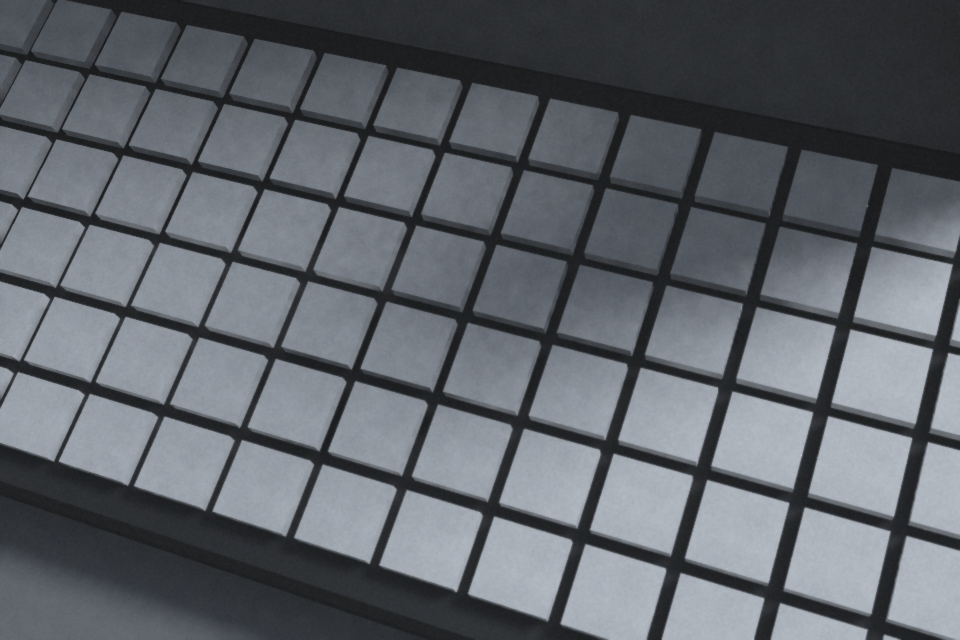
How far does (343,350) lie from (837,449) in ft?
0.340

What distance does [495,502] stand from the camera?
0.254 metres

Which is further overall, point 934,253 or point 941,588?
point 934,253

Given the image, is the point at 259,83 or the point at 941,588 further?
the point at 259,83

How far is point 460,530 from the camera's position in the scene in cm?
25.0

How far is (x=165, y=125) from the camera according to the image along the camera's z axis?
0.301 metres

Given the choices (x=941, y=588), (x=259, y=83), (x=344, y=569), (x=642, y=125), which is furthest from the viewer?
(x=259, y=83)

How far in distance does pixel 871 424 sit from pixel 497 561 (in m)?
0.078

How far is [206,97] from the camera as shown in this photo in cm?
30.5

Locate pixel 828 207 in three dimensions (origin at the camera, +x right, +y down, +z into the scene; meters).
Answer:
(0.073, -0.024, 0.263)

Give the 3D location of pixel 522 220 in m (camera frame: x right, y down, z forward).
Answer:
(0.009, -0.022, 0.274)

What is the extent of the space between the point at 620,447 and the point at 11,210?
156 millimetres

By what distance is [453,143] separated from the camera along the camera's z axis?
28.5cm

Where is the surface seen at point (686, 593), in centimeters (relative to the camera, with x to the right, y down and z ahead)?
(3.9, 5.2, 23.8)

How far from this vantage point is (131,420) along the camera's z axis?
0.272m

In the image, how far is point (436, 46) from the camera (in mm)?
317

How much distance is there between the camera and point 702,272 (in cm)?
26.2

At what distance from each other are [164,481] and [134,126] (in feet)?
0.303

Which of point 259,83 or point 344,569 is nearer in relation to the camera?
point 344,569

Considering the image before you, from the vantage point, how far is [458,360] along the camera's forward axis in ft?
0.866

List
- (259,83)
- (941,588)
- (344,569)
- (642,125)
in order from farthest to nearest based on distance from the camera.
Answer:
(259,83) → (642,125) → (344,569) → (941,588)

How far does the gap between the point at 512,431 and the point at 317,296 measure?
0.175 ft

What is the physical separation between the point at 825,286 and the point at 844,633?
0.070 m
